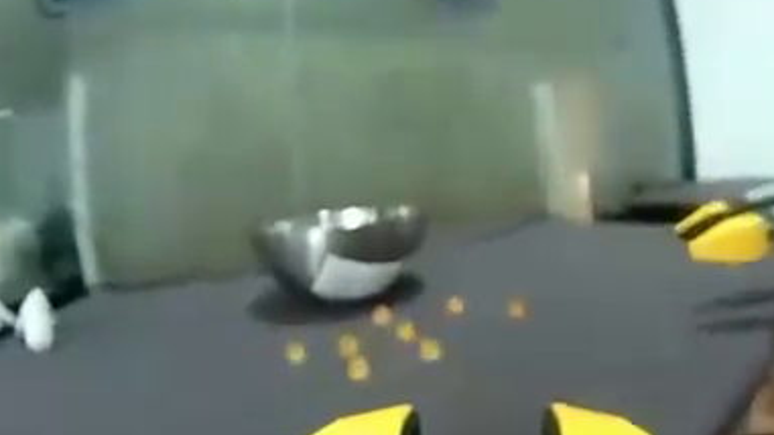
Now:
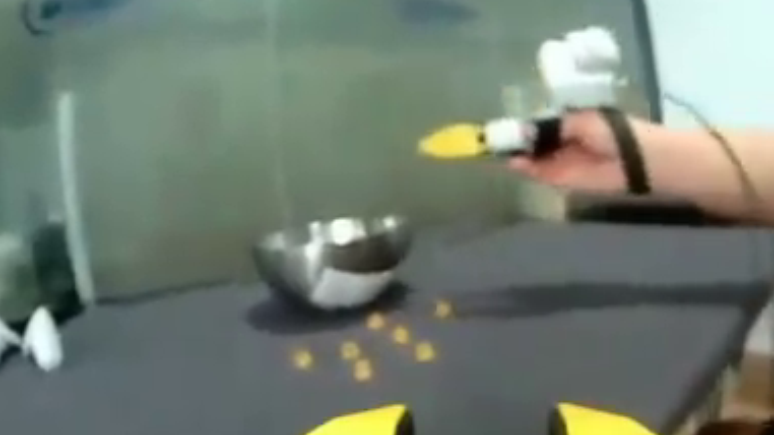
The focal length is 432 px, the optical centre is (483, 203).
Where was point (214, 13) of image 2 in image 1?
[233, 2]
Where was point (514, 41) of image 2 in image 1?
[539, 34]
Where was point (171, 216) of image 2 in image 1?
[183, 204]
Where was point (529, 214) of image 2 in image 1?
[553, 212]
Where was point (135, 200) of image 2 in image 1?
[146, 187]
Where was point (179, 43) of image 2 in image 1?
[195, 31]
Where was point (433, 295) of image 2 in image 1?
[445, 291]
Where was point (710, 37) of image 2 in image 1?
[739, 35]
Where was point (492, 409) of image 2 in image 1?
[494, 416]
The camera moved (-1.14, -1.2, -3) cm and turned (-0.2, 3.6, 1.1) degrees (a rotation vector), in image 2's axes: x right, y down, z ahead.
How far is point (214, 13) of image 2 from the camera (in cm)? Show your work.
Match in image 1: (233, 2)
Lens distortion: too large to triangulate
Depth by eye ≈ 63.5 cm
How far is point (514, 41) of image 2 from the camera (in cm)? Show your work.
Match in image 1: (539, 34)
Lens distortion: too large to triangulate
Depth by eye ≈ 113.0 cm
